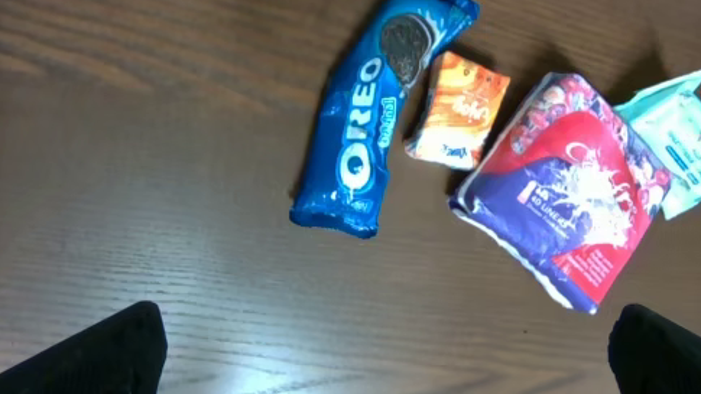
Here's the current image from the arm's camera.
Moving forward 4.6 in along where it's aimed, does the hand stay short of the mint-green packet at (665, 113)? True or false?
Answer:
True.
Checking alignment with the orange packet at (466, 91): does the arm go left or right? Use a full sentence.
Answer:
Horizontally, the orange packet at (466, 91) is offset from the gripper to the right.
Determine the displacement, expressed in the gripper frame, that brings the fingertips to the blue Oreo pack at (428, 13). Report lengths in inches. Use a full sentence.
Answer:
To touch the blue Oreo pack at (428, 13), the robot must shift its gripper 1.1 in to the right, 1.0 in up and 9.8 in forward.
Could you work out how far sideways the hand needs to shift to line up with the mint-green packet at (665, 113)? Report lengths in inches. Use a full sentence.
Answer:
I need to move sideways to line up with the mint-green packet at (665, 113), and the move is 8.3 in to the right.
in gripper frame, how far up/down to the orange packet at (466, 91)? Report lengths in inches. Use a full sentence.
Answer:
In the gripper frame, the vertical correction needed to align with the orange packet at (466, 91) is 0.9 in down.
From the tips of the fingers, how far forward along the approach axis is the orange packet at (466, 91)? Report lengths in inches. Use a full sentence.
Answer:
The forward offset of the orange packet at (466, 91) from the gripper's fingertips along the gripper's pointing direction is 9.2 in.
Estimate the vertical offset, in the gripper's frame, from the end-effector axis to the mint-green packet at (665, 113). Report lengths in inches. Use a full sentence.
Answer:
The up/down offset of the mint-green packet at (665, 113) from the tool axis, in the end effector's frame, is 1.9 in down.
